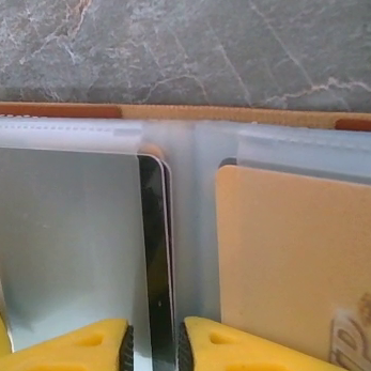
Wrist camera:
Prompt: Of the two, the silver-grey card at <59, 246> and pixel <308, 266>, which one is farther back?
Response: The silver-grey card at <59, 246>, by depth.

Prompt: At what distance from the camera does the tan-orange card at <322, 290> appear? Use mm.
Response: Approximately 72 mm.

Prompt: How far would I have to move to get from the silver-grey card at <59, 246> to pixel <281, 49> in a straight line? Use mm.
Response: My estimate is 66 mm.

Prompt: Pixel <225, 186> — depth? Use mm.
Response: Looks like 76 mm.

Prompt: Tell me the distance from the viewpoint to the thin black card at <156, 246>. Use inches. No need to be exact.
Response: 3 in from the camera.

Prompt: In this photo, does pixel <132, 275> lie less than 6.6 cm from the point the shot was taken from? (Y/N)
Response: N

